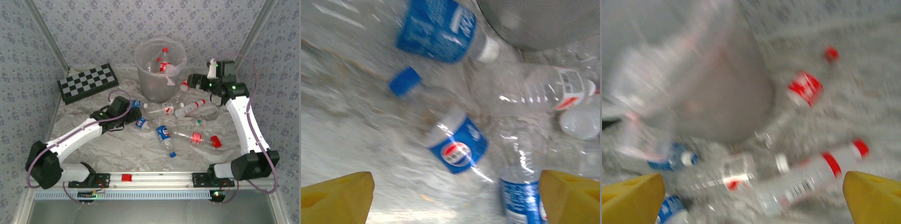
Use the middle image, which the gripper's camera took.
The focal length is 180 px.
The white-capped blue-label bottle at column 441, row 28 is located 13.8 centimeters from the end effector's fingertips.
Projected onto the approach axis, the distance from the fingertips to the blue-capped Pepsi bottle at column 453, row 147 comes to 7.3 centimeters.
